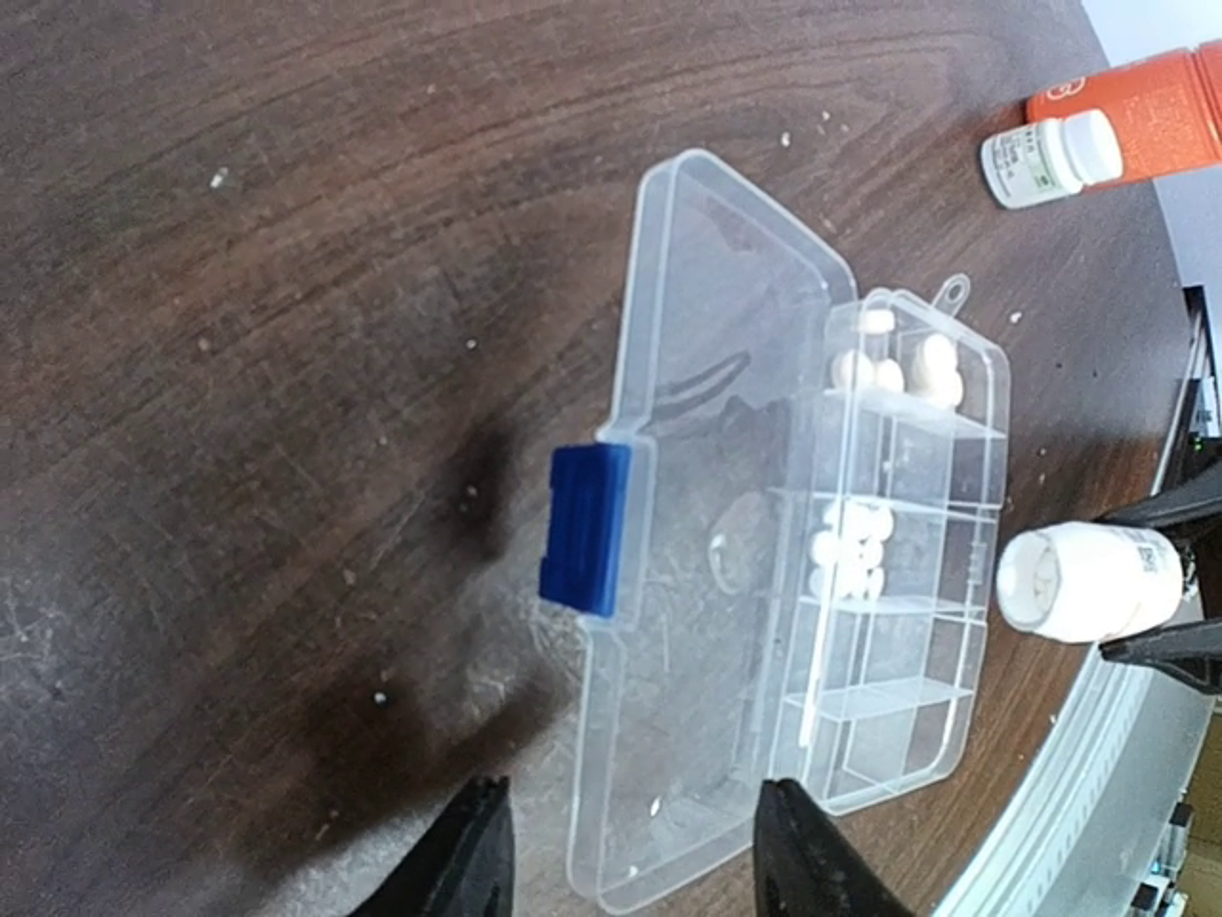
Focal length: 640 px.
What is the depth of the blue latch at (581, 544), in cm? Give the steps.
Real size ~ 2.4 cm
Opposite edges: (575, 607), (592, 444)
Size in pixels = sqrt((592 - 575)**2 + (607 - 444)**2) = 164 px
Depth = focal length * real size / size in pixels = 640 * 2.4 / 164 = 9.4 cm
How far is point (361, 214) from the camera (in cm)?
9.8
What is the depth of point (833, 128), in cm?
15.6
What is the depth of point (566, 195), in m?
0.117
